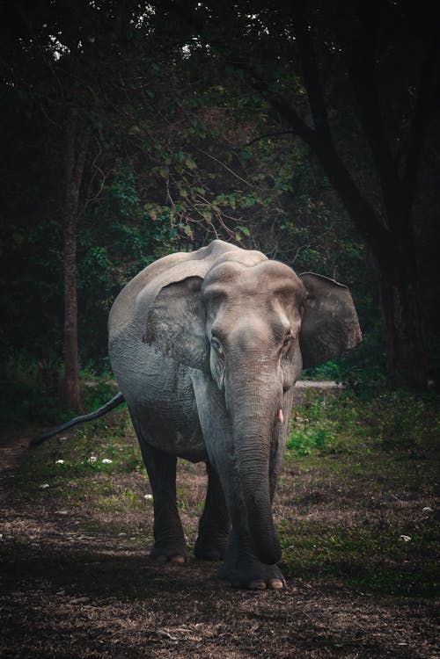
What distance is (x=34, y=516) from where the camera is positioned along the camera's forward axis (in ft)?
52.6

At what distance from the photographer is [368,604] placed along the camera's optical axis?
9.49 meters

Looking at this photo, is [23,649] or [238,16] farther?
[238,16]

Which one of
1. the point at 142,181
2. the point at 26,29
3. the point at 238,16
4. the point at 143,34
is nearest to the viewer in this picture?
the point at 26,29

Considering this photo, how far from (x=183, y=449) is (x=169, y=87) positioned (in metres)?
11.5

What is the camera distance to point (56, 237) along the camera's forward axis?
42.3 metres

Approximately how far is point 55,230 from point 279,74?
49.4 feet

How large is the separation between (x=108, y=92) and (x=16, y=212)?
648 inches

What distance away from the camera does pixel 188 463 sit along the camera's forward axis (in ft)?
70.1

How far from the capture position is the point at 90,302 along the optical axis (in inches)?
1743

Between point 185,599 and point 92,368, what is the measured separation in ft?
113

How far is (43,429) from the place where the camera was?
95.0 feet

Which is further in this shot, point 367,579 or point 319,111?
point 319,111

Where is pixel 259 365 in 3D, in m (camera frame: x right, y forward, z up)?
(0.25, 9.99, -0.22)

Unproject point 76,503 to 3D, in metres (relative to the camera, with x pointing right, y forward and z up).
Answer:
(-1.54, 17.06, -1.86)

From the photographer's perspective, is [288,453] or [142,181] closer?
[288,453]

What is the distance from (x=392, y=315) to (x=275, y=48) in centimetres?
575

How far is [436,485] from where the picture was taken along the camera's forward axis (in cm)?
1687

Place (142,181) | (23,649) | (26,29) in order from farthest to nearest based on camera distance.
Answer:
(142,181), (26,29), (23,649)

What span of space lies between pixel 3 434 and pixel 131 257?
17342mm

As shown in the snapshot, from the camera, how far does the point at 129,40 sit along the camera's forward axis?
21.9 meters

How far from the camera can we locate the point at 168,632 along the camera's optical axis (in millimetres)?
8570

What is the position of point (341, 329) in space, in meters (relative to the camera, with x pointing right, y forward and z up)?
(0.92, 12.06, 0.00)
